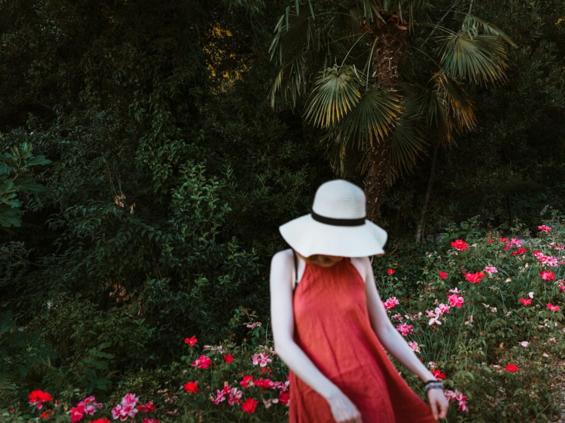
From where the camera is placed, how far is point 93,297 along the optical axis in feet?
20.6

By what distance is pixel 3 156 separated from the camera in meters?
3.33

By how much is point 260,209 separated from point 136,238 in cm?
213

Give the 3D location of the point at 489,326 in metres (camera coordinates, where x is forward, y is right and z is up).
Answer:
(3.77, 1.62, -0.90)

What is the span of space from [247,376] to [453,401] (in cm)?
119

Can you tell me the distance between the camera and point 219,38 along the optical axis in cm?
818

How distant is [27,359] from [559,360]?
3.90 metres

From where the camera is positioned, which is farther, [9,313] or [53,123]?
[53,123]

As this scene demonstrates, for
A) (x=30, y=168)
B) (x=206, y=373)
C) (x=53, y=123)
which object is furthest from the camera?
(x=53, y=123)

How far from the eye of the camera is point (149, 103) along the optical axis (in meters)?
6.96

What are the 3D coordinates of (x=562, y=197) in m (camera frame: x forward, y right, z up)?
(11.11, 6.47, 0.32)

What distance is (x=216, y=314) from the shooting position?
576cm

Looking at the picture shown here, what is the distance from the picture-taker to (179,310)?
18.2 ft

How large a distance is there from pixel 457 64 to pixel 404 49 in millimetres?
748

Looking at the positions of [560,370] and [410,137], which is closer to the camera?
[560,370]

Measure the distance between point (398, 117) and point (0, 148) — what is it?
4.92 meters

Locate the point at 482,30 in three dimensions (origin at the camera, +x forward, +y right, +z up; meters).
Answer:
(7.14, 2.96, 2.68)

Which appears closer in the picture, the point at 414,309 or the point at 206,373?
the point at 206,373

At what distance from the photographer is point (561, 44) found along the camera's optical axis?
10.6 meters

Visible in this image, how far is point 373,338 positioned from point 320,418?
0.94 feet

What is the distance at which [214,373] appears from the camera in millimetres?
3098

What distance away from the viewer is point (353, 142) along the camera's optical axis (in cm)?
604

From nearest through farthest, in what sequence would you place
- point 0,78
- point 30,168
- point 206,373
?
point 206,373, point 30,168, point 0,78
